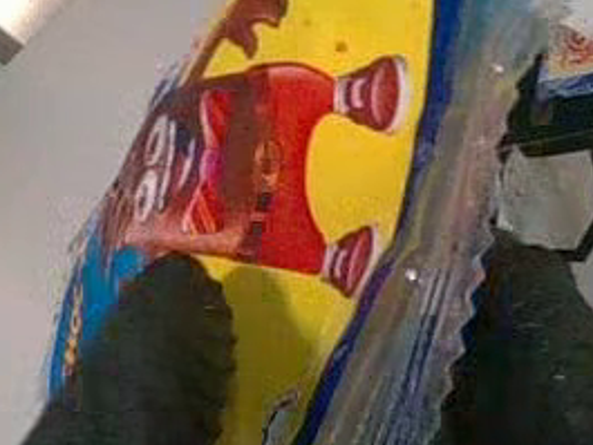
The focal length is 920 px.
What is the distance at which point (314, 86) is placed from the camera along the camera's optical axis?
10.3cm

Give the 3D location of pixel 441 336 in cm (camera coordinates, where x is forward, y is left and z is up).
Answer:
(8.3, -1.3, -1.0)

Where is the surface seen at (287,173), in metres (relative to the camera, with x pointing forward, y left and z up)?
(0.102, 0.001, 0.005)

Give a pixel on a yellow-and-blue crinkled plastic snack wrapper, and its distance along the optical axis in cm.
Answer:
(318, 175), 9.7 cm

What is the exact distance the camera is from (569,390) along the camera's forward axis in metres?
0.072

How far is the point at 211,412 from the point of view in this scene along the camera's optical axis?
0.261ft

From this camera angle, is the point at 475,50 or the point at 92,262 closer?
the point at 475,50

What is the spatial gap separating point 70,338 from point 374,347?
0.079 meters

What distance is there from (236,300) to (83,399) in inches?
1.06

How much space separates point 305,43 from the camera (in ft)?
0.348

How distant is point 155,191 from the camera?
13.0cm

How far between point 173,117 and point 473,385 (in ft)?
0.208

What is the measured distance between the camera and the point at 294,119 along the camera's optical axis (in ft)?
0.341

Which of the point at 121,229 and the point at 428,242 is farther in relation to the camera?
the point at 121,229

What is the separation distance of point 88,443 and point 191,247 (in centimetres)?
4.5

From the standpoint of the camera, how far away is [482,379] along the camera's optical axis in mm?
86

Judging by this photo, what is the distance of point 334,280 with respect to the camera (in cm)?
8.9

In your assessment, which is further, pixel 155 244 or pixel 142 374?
pixel 155 244
